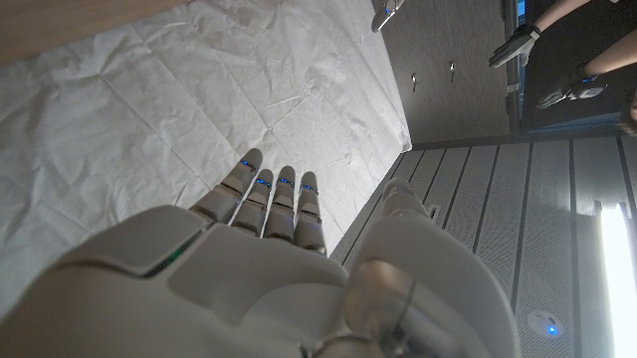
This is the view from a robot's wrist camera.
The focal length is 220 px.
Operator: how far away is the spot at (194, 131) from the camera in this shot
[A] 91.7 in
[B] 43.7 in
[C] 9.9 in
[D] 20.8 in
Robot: D
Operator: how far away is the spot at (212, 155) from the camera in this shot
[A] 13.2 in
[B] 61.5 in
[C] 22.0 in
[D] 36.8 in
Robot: C
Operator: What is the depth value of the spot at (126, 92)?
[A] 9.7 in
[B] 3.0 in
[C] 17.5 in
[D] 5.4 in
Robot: C
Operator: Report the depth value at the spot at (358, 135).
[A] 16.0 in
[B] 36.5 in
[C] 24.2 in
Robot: B
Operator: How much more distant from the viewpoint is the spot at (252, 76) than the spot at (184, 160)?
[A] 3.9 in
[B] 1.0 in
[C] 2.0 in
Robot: A
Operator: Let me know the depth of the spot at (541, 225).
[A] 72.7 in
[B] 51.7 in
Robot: B
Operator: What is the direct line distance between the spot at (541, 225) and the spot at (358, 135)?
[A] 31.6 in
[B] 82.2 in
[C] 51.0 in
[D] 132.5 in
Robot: C
